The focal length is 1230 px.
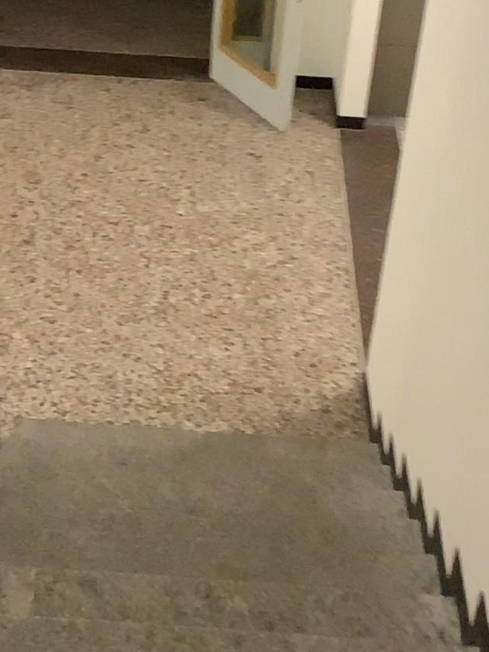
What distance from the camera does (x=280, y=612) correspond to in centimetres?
348

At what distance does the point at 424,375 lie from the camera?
4.23 metres

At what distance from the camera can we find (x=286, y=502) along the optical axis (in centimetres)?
440

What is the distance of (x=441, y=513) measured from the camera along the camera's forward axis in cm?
383

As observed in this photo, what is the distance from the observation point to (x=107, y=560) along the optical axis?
3.78 metres
